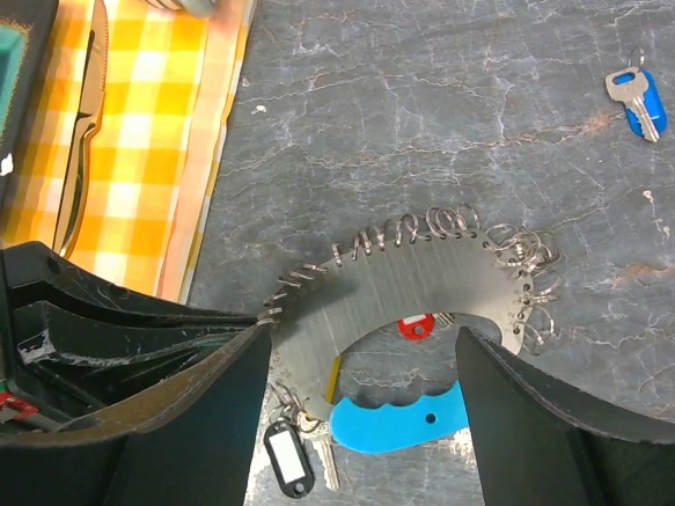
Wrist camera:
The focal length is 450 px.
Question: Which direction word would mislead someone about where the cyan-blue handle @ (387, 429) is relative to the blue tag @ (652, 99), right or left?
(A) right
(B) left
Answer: (A) right

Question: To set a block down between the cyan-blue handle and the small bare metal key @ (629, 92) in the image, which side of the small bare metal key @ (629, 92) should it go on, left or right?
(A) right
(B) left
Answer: (B) left

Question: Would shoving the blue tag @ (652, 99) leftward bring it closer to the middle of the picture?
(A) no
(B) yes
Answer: (B) yes

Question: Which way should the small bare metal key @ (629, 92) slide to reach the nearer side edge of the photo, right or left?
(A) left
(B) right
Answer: (B) right

